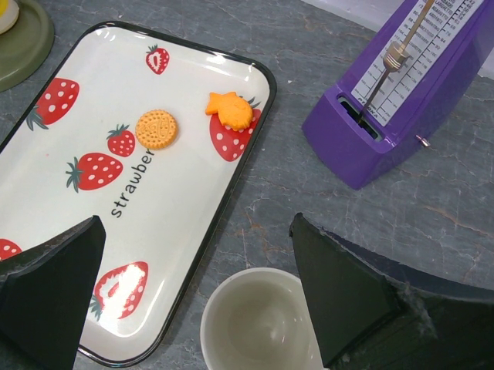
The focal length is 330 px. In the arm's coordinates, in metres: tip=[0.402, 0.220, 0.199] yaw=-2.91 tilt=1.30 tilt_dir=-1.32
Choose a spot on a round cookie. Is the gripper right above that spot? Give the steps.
Round cookie: pixel (155, 129)
Spot straight below the gripper: (213, 280)
Offset right in the picture: about -0.062 m
Offset up in the picture: about 0.164 m
Picture right, in the arm's axes = (cos(yaw), sin(yaw)) = (cos(-2.91), sin(-2.91)) = (-0.973, -0.230)
Picture up, in the arm's axes = (-sin(yaw), cos(yaw)) = (0.230, -0.973)
Move = offset right * picture right + offset up * picture up = -0.062 * (-0.973, -0.230) + 0.164 * (0.230, -0.973) = (0.098, -0.145) m
New position = tip + move = (0.402, 0.220) + (0.098, -0.145) = (0.500, 0.075) m
Distance to move = sqrt(0.098^2 + (-0.145)^2) = 0.175 m
Lined up (within 0.02 m)? 0.175 >= 0.02, so no
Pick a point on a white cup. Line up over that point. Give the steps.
White cup: pixel (261, 324)
Spot straight below the gripper: (213, 280)
Offset right in the picture: about 0.043 m
Offset up in the picture: about -0.039 m
Picture right, in the arm's axes = (cos(yaw), sin(yaw)) = (cos(-2.91), sin(-2.91)) = (-0.973, -0.230)
Picture up, in the arm's axes = (-sin(yaw), cos(yaw)) = (0.230, -0.973)
Move = offset right * picture right + offset up * picture up = 0.043 * (-0.973, -0.230) + (-0.039) * (0.230, -0.973) = (-0.051, 0.028) m
New position = tip + move = (0.402, 0.220) + (-0.051, 0.028) = (0.351, 0.248) m
Distance to move = sqrt((-0.051)^2 + 0.028^2) = 0.058 m
Already lined up (within 0.02 m)? 0.058 >= 0.02, so no
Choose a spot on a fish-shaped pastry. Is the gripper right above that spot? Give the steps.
Fish-shaped pastry: pixel (230, 111)
Spot straight below the gripper: (213, 280)
Offset right in the picture: about 0.022 m
Offset up in the picture: about 0.176 m
Picture right, in the arm's axes = (cos(yaw), sin(yaw)) = (cos(-2.91), sin(-2.91)) = (-0.973, -0.230)
Picture up, in the arm's axes = (-sin(yaw), cos(yaw)) = (0.230, -0.973)
Move = offset right * picture right + offset up * picture up = 0.022 * (-0.973, -0.230) + 0.176 * (0.230, -0.973) = (0.019, -0.176) m
New position = tip + move = (0.402, 0.220) + (0.019, -0.176) = (0.421, 0.044) m
Distance to move = sqrt(0.019^2 + (-0.176)^2) = 0.177 m
Lined up (within 0.02 m)? 0.177 >= 0.02, so no
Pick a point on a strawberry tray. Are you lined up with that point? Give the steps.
Strawberry tray: pixel (52, 123)
Spot straight below the gripper: (213, 280)
Offset right in the picture: about -0.191 m
Offset up in the picture: about 0.185 m
Picture right, in the arm's axes = (cos(yaw), sin(yaw)) = (cos(-2.91), sin(-2.91)) = (-0.973, -0.230)
Picture up, in the arm's axes = (-sin(yaw), cos(yaw)) = (0.230, -0.973)
Move = offset right * picture right + offset up * picture up = -0.191 * (-0.973, -0.230) + 0.185 * (0.230, -0.973) = (0.228, -0.136) m
New position = tip + move = (0.402, 0.220) + (0.228, -0.136) = (0.630, 0.084) m
Distance to move = sqrt(0.228^2 + (-0.136)^2) = 0.265 m
Lined up (within 0.02 m)? 0.265 >= 0.02, so no
